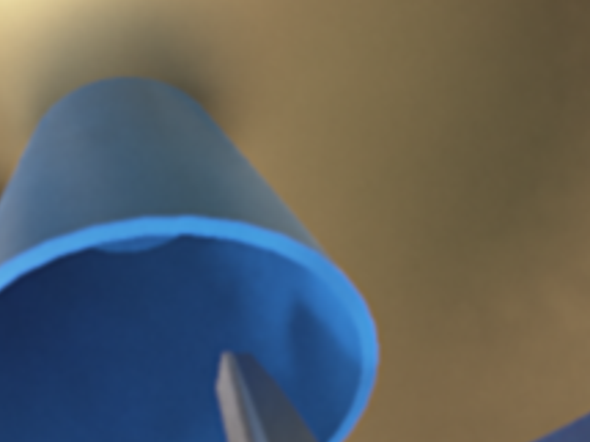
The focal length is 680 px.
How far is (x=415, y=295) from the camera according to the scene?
264 millimetres

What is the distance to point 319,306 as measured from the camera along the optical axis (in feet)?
0.483

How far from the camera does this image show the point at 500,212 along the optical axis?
25.4 centimetres

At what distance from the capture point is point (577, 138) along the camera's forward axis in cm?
24.7

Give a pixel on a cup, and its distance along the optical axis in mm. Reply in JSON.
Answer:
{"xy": [135, 317], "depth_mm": 192}

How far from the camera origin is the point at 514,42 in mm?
217

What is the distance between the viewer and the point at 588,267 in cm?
28.9

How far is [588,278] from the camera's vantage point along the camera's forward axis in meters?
0.293
